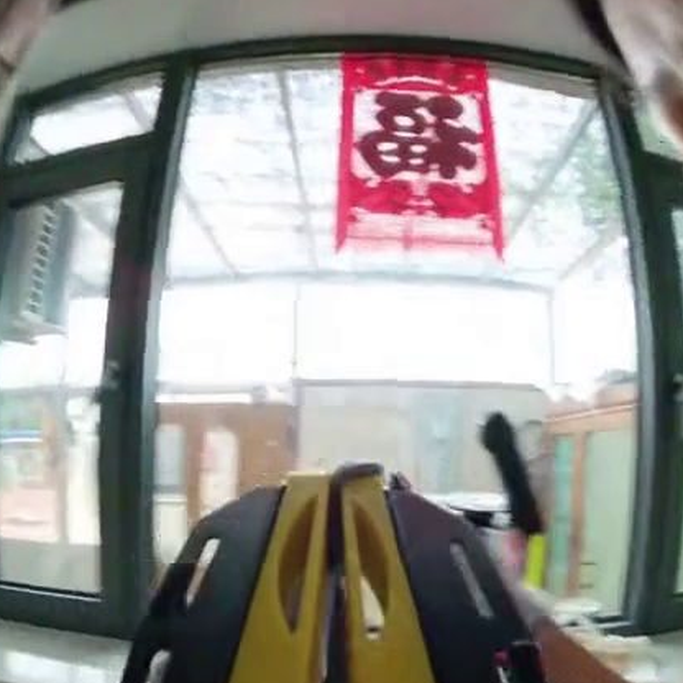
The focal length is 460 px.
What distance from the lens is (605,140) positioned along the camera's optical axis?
1.333m

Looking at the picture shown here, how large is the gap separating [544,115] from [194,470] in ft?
5.105

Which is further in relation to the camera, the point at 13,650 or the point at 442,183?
the point at 442,183

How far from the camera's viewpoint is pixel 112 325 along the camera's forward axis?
1.170 metres

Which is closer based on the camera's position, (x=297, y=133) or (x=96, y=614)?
(x=96, y=614)

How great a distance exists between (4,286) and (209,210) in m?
0.714

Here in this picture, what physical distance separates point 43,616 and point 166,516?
49.4 cm

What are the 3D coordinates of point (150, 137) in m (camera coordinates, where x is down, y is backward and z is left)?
(-0.655, -1.311, 0.571)

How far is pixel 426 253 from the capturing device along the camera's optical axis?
1.248 meters

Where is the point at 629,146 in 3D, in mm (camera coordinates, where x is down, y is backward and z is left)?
(-665, -1245, -872)

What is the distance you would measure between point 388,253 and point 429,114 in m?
0.496

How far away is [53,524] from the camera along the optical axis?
1088 mm

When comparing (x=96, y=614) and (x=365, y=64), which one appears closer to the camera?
(x=96, y=614)

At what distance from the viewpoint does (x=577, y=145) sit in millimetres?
1372

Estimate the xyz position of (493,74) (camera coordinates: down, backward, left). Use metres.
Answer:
(-0.921, -1.400, -0.484)

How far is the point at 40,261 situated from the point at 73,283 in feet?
0.547

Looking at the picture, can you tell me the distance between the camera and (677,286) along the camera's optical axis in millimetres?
1142

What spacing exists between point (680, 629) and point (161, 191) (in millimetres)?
1985

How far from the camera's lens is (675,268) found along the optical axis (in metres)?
1.153

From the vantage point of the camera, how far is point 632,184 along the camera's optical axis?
121.2 centimetres

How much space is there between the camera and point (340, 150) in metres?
1.329
